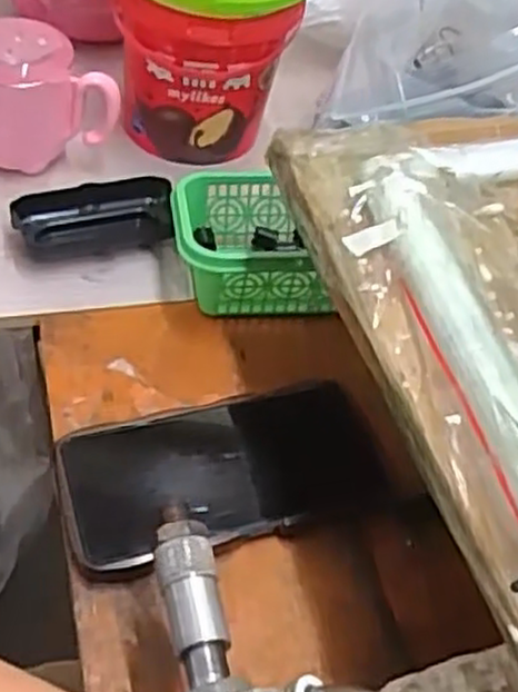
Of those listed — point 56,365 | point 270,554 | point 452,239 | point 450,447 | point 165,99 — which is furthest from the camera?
point 165,99

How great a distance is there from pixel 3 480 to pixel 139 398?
32.7 cm

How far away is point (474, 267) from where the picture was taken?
1.205 feet

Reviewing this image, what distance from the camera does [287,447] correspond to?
463 mm

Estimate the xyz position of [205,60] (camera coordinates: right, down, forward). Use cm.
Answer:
(-3.6, -19.2, 54.7)

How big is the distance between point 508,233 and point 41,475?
0.50 meters

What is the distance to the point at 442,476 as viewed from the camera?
311 mm

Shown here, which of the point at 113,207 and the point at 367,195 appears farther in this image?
the point at 113,207

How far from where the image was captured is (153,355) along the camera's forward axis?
19.33 inches

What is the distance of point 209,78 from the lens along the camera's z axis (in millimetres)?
561

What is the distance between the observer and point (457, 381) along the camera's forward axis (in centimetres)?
32.8

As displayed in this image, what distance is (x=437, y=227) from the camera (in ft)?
1.23

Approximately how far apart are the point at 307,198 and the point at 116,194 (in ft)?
0.67

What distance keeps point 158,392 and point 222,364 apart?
0.136 ft

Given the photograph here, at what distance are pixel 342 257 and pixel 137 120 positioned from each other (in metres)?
0.29

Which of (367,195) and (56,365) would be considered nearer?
(367,195)

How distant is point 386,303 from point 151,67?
30.0 centimetres

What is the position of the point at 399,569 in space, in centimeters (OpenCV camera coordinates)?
(6.6, 10.5, 42.2)

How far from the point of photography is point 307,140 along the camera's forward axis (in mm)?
432

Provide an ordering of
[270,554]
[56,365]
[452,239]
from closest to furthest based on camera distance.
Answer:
[452,239] < [270,554] < [56,365]

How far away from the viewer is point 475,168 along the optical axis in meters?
0.42

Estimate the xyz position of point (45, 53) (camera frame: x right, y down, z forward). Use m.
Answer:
(-0.144, -0.197, 0.540)

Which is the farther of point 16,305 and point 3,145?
point 3,145
